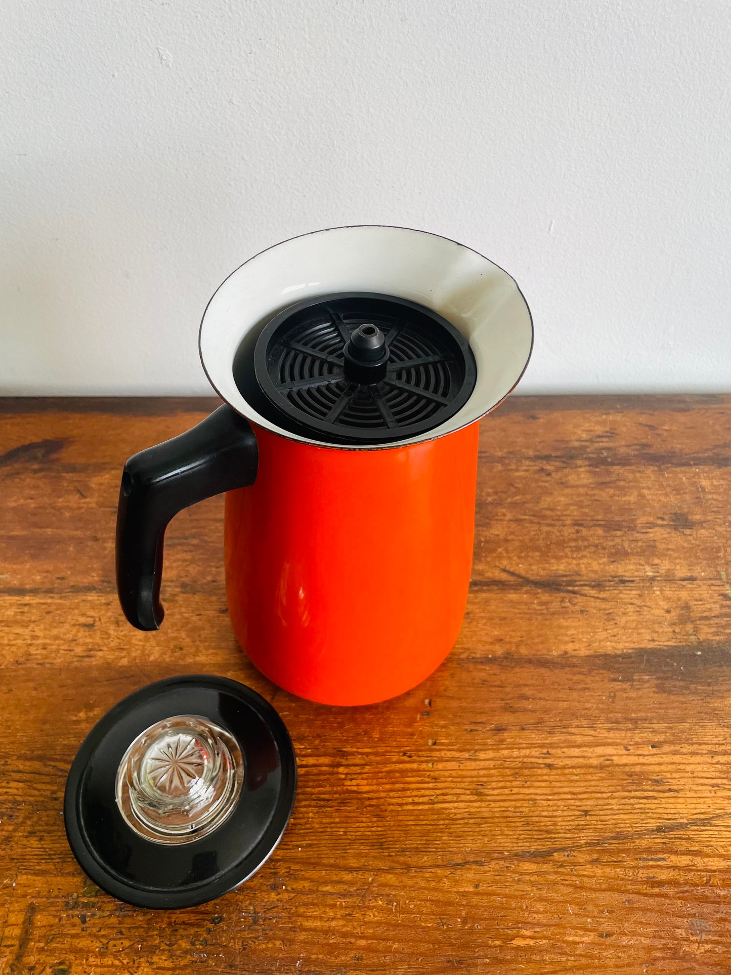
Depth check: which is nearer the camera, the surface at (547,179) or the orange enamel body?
The orange enamel body
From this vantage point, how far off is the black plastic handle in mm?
446 millimeters
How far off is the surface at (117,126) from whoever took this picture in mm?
597 millimeters
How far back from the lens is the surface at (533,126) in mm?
608 millimeters
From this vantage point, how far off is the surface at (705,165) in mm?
641 millimeters
